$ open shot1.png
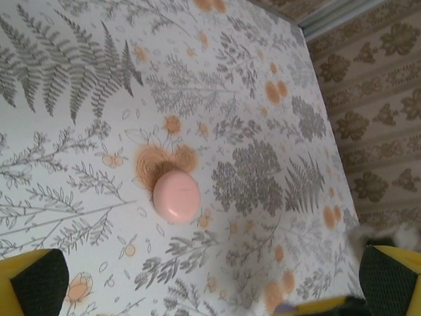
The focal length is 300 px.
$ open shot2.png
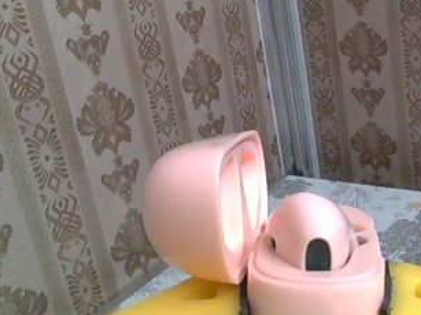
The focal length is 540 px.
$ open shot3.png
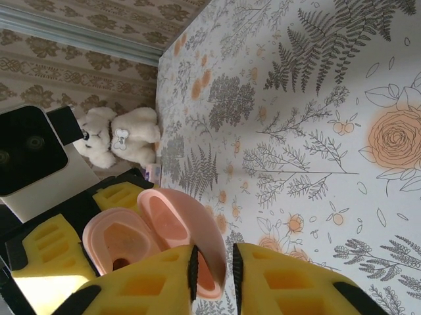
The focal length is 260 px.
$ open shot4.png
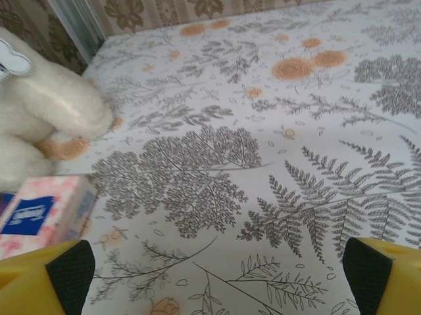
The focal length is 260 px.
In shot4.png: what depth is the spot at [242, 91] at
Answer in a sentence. The z-distance from the camera to the spot at [242, 91] is 26.3 centimeters.
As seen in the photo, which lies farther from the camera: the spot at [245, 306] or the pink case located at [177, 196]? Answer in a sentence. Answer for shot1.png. For the spot at [245, 306] versus the pink case located at [177, 196], the deeper object is the spot at [245, 306].
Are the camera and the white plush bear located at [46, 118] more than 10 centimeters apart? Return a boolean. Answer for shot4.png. True
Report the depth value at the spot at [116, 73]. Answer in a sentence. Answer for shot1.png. Along the camera's viewing axis, the spot at [116, 73] is 28.3 centimeters out.
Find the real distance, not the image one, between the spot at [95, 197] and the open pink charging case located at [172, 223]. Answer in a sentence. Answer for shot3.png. From the spot at [95, 197] to the open pink charging case located at [172, 223] it is 6.9 centimeters.
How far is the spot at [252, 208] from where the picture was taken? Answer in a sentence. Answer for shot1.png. The spot at [252, 208] appears at a camera distance of 38.3 centimeters.
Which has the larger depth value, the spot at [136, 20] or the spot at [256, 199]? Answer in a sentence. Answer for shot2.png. Depth comparison of the spot at [136, 20] and the spot at [256, 199]: the farther is the spot at [136, 20].
